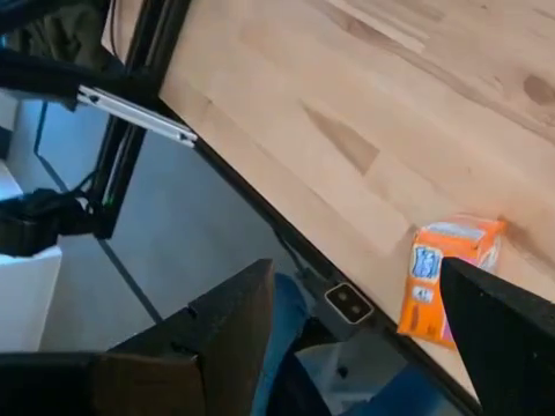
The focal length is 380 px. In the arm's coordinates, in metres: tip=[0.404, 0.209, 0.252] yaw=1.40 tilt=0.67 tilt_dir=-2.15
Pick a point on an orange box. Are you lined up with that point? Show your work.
Orange box: pixel (464, 237)
Going straight down, the gripper lands at: (519, 204)
Offset right in the image ≈ -0.011 m
Offset up in the image ≈ -0.012 m
Image right, in the arm's axes = (cos(yaw), sin(yaw)) = (cos(1.40), sin(1.40)) = (0.170, 0.985)
Image up, in the arm's axes = (-sin(yaw), cos(yaw)) = (-0.985, 0.170)
Move = offset right × image right + offset up × image up = -0.011 × (0.170, 0.985) + (-0.012) × (-0.985, 0.170) = (0.010, -0.013) m
Goal = tip + move = (0.404, 0.209) + (0.010, -0.013) = (0.414, 0.196) m
Distance to move = √(0.010² + (-0.013)²) = 0.016 m
Lined up (within 0.02 m)? 0.016 < 0.02, so yes
